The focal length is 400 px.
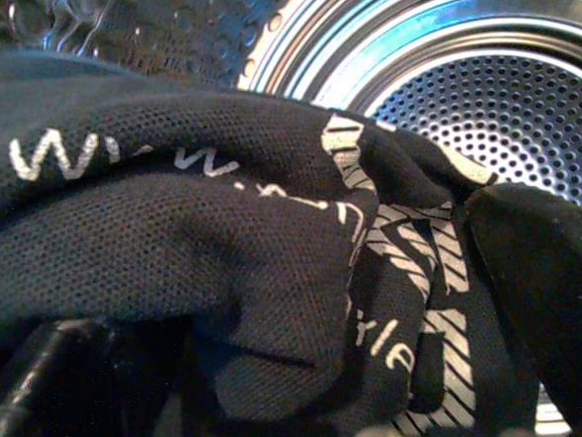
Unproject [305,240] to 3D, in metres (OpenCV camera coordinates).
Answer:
(0.002, 0.003, 0.062)

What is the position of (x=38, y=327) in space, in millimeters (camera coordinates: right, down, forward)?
(-35, 15, 55)

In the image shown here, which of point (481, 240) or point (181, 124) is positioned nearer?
point (181, 124)

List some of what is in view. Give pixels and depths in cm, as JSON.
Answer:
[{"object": "black shirt", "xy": [197, 248], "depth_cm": 5.8}]

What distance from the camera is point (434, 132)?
457 millimetres

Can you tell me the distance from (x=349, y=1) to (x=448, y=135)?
0.18 meters

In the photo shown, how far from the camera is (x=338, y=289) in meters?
0.07

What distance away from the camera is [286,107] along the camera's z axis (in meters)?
0.07

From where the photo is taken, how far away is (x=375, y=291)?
0.278 feet

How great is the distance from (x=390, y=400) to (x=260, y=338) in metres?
0.04

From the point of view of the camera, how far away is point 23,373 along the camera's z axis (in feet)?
0.17

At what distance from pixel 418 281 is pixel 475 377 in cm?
2.4

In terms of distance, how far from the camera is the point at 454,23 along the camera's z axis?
43.1 centimetres

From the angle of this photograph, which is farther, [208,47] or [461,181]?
[208,47]

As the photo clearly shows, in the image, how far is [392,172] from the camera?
0.08 m

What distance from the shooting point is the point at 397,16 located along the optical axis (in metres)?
0.44

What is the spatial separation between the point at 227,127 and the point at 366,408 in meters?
0.06

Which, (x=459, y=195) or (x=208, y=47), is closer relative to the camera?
(x=459, y=195)
